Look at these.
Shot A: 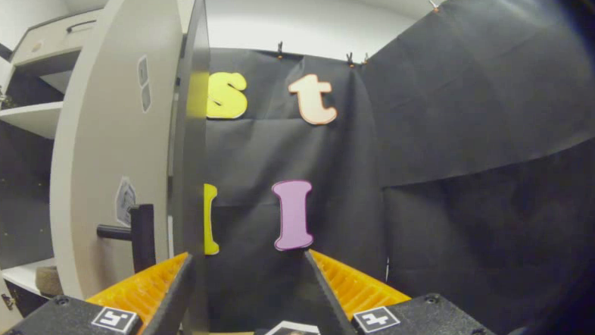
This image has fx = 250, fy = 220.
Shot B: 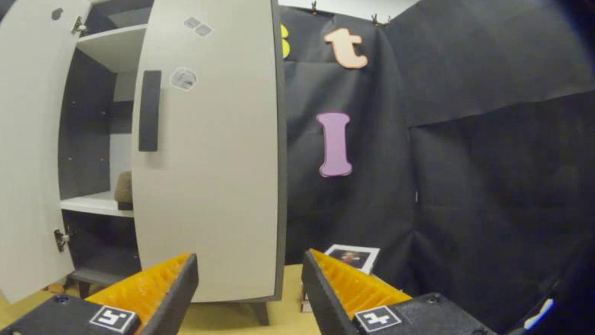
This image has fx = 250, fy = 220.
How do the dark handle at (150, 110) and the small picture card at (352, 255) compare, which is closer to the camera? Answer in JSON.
{"result": "dark handle"}
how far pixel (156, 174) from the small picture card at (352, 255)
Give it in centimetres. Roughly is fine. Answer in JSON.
{"result_cm": 62}
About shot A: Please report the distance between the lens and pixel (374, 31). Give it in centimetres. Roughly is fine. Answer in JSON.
{"result_cm": 173}
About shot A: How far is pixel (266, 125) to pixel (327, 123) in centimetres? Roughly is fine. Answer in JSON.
{"result_cm": 26}
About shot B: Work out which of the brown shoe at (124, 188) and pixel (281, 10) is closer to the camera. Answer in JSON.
{"result": "brown shoe at (124, 188)"}
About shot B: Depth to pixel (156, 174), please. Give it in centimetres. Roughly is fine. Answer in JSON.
{"result_cm": 37}
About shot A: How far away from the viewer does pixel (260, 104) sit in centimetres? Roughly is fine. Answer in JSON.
{"result_cm": 97}
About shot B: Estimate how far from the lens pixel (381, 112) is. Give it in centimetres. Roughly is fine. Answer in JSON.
{"result_cm": 108}
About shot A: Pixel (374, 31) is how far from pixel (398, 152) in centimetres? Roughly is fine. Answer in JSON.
{"result_cm": 151}
